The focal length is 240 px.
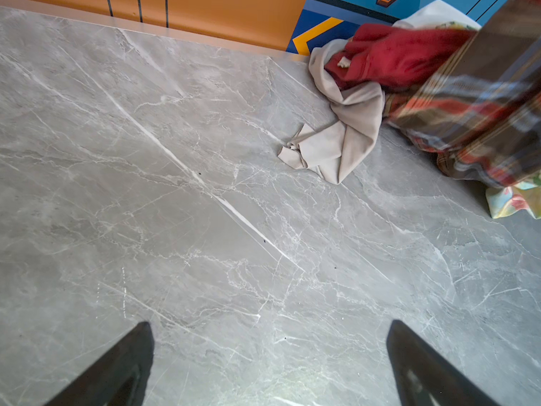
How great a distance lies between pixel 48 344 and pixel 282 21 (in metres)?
0.48

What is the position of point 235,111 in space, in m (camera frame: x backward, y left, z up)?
(-0.330, 0.048, 0.119)

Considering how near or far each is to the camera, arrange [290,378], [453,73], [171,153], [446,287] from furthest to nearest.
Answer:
[446,287] → [453,73] → [171,153] → [290,378]

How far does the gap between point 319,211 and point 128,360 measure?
266 millimetres

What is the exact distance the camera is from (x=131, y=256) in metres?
0.23

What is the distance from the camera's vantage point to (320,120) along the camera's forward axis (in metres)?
0.38

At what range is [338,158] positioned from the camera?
340mm

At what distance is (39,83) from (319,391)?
42.0 cm

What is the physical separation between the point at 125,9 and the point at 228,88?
18.1 cm

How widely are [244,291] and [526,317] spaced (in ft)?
1.51

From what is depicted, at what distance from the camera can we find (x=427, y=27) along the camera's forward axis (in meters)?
0.32

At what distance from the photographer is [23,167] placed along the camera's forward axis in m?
0.23

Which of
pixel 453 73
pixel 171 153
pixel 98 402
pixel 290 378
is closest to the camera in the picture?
pixel 98 402

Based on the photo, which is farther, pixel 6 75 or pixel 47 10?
pixel 47 10

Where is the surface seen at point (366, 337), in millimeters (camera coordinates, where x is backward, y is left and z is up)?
(-281, -112, -145)

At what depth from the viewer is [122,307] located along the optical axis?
21.6 cm

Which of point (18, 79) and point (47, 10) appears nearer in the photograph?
point (18, 79)

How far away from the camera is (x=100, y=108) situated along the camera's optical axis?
0.27m

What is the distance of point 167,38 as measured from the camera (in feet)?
1.10

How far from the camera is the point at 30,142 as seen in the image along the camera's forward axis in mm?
236

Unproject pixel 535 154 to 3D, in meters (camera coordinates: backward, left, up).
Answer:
(-0.318, -0.358, 0.061)

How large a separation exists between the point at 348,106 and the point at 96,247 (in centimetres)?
36.2

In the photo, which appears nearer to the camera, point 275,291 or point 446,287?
point 275,291
